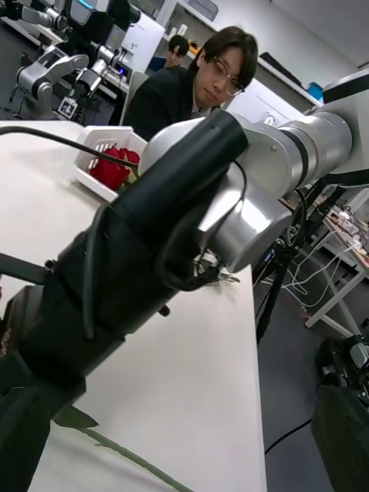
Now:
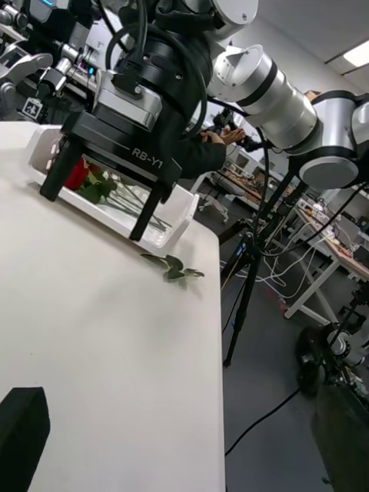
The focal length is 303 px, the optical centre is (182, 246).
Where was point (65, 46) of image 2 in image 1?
[102, 48]
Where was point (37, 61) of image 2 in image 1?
[74, 62]
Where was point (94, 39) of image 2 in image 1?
[128, 41]
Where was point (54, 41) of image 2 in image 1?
[91, 42]
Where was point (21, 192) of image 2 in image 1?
[65, 191]
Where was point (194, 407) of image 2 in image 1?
[235, 415]
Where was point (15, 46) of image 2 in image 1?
[54, 47]
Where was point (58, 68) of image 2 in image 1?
[93, 68]
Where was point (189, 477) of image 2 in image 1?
[233, 485]
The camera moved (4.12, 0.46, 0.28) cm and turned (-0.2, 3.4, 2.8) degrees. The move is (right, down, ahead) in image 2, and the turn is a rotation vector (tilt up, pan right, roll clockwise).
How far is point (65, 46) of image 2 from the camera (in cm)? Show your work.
Same point in image 1: (102, 48)
Lens distortion: small
Without the rotation = (102, 48) rotated by (0.2, -3.4, -2.8) degrees = (72, 47)
Disparity in x = 72 - 65 = 7 px, too small to triangulate
Estimated depth ≈ 182.2 cm
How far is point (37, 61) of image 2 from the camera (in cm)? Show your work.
Same point in image 1: (74, 62)
Lens distortion: small
Without the rotation = (74, 62) rotated by (0.2, -3.4, -2.8) degrees = (44, 62)
Disparity in x = 44 - 37 = 7 px, too small to triangulate
Estimated depth ≈ 180.4 cm
